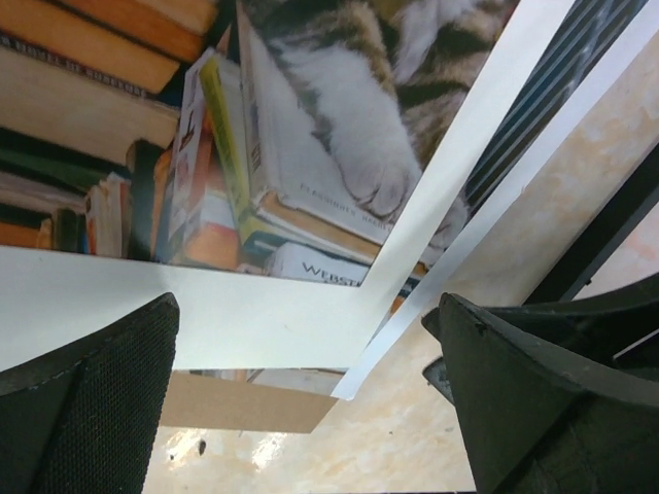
jaw tip to the thin white strip located at column 649, row 21 distance: 0.189 m
